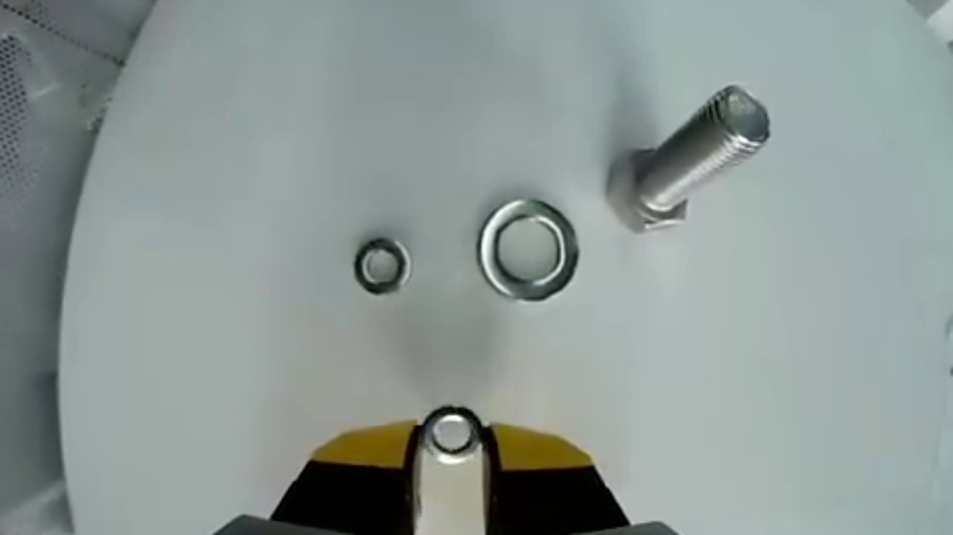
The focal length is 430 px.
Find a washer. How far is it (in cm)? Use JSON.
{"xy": [522, 212], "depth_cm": 14.4}
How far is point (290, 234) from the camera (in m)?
0.145
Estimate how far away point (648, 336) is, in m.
0.134
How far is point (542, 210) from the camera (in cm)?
14.4
